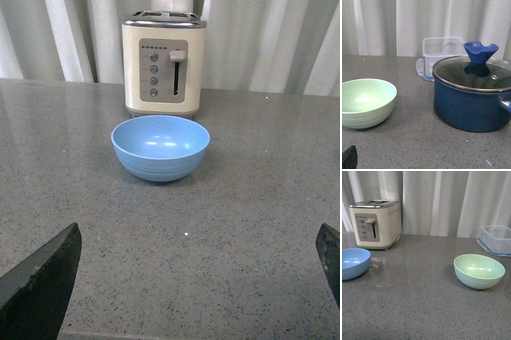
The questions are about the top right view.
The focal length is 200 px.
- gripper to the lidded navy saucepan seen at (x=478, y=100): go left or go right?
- right
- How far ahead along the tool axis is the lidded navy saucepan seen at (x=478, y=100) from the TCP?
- ~0.204 meters
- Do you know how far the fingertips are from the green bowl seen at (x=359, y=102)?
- ~0.347 meters
